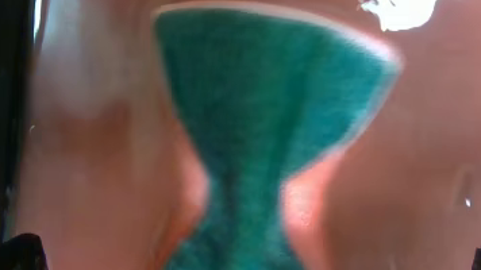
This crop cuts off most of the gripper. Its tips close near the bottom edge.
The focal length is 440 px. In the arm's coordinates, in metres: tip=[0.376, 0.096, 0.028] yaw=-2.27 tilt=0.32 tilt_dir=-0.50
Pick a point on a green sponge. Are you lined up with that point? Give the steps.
Green sponge: pixel (280, 84)
Where the gripper would land: (262, 215)
Offset right in the image ≈ 0.004 m
Offset up in the image ≈ 0.035 m
Image right, in the arm's axes = (cos(yaw), sin(yaw)) = (cos(-2.27), sin(-2.27)) = (-0.644, -0.765)
Image up, in the arm's axes = (-sin(yaw), cos(yaw)) = (0.765, -0.644)
Move = offset right × image right + offset up × image up = 0.004 × (-0.644, -0.765) + 0.035 × (0.765, -0.644) = (0.024, -0.026) m
Target = tip + move = (0.376, 0.096) + (0.024, -0.026) = (0.400, 0.070) m
Length of the move = √(0.024² + (-0.026)²) = 0.035 m
Lined up (within 0.02 m)? 0.035 ≥ 0.02, so no
